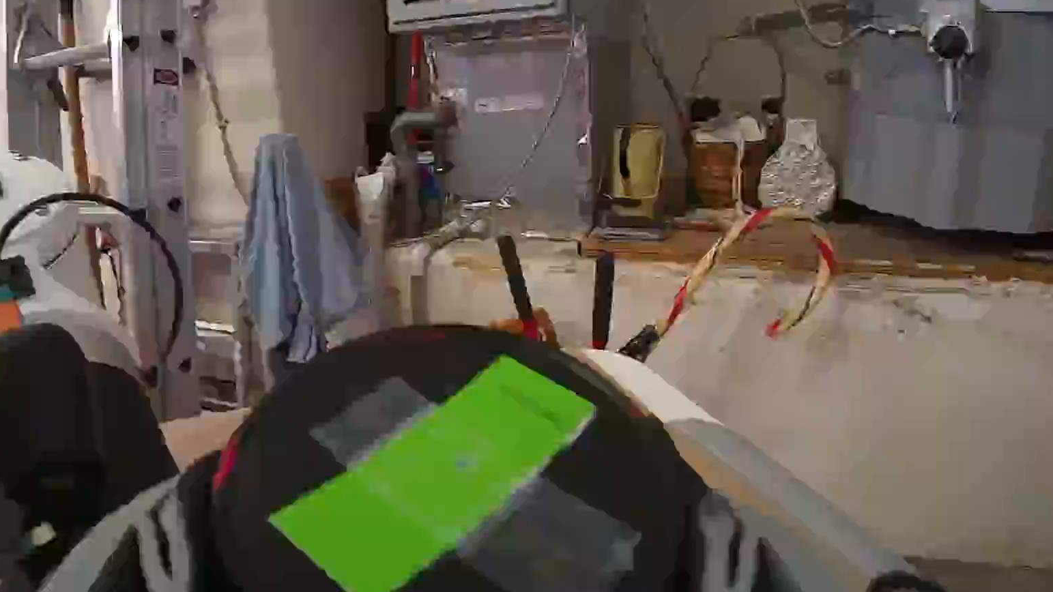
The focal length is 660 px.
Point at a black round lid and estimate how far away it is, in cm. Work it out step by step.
Position in the image: (452, 517)
Edge pixels: (215, 495), (679, 588)
Size in pixels = √((679 − 215)² + (588 − 495)²) = 473 px
Real size ≈ 6.5 cm
Depth = focal length × real size ÷ size in pixels = 660 × 6.5 ÷ 473 = 9.1 cm
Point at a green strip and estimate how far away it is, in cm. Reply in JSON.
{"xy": [374, 526], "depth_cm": 8.8}
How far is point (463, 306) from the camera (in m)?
1.38
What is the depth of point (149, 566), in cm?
8.1
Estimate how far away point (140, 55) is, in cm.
113.7
